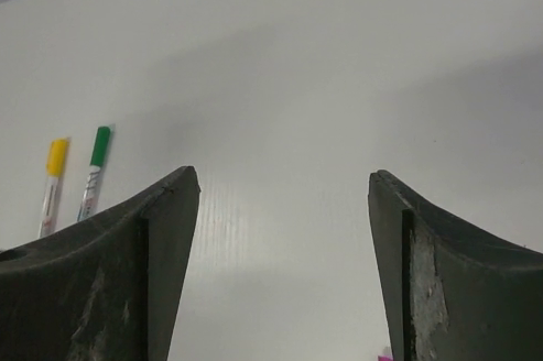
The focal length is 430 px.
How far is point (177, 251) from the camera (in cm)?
12.7
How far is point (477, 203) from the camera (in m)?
0.304
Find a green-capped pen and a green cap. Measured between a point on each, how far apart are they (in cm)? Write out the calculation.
Green-capped pen: pixel (89, 200), depth ~ 41.5 cm
Green cap: pixel (105, 131), depth ~ 43.7 cm
Difference in the image plane ~ 6.7 cm
Depth difference = 43.7 - 41.5 = 2.2 cm
Distance = sqrt(difference in the image plane**2 + depth difference**2) = sqrt(6.7**2 + 2.2**2) = 7.1 cm
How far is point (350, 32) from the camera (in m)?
0.390
